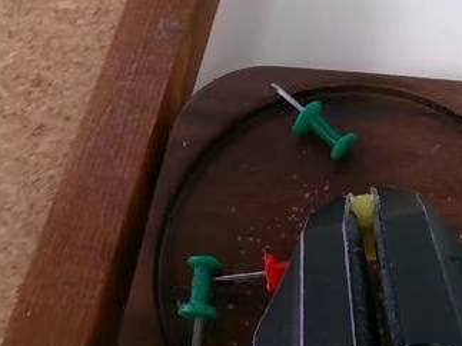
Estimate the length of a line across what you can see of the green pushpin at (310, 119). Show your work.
Physical span ≈ 2.5 cm
Endpoints: (272, 86), (347, 152)
Apparent span = √((347 - 272)² + (152 - 86)²) = 100 px
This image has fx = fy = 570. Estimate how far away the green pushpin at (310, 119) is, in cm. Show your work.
Depth = focal length × physical span / apparent span = 570 × 2.5 / 100 = 14.2 cm
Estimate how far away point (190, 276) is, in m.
0.122
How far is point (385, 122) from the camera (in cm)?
13.8
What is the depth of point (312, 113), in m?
0.134
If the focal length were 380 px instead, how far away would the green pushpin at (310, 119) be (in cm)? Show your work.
Depth = focal length × physical span / apparent span = 380 × 2.5 / 100 = 9.5 cm
